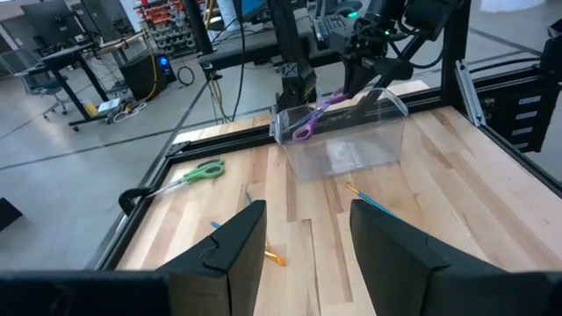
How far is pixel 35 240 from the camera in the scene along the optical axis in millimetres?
2183

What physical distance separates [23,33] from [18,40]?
0.431 ft

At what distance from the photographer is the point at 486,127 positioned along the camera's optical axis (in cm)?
57.7

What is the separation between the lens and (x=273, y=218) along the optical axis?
0.517 meters

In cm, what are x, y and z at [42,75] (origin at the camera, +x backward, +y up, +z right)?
(-394.4, 120.2, -337.6)

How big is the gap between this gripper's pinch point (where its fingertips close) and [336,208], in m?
0.404

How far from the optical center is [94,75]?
429.5 centimetres

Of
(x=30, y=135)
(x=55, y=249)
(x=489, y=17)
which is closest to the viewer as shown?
(x=55, y=249)

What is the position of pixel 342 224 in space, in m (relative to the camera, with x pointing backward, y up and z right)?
(-0.467, -0.104, 0.096)

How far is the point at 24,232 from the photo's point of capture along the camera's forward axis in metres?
2.309

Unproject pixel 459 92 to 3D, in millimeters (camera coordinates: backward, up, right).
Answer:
(-644, 156, 403)

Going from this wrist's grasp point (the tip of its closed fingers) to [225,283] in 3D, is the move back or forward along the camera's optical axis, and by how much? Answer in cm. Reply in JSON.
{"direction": "back", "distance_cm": 5.5}

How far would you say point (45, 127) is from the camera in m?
4.566

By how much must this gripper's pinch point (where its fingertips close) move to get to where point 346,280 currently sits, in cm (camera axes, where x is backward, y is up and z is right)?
(-27.7, -14.4, 7.6)

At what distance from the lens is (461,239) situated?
1.290 feet

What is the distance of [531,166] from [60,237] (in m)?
2.742

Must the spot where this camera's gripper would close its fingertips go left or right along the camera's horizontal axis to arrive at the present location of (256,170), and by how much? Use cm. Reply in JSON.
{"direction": "left", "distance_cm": 7.1}

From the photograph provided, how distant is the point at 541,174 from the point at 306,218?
0.380 metres

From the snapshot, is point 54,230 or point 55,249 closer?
point 55,249

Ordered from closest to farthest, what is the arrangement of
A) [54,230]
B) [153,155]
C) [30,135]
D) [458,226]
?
1. [458,226]
2. [54,230]
3. [153,155]
4. [30,135]

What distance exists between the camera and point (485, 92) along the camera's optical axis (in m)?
0.660

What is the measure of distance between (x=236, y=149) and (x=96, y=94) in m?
5.055

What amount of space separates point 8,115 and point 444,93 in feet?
21.703

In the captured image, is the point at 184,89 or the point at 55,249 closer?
the point at 55,249

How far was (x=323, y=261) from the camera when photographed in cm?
42.0

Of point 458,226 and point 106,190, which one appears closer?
point 458,226

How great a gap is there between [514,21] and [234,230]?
4832 mm
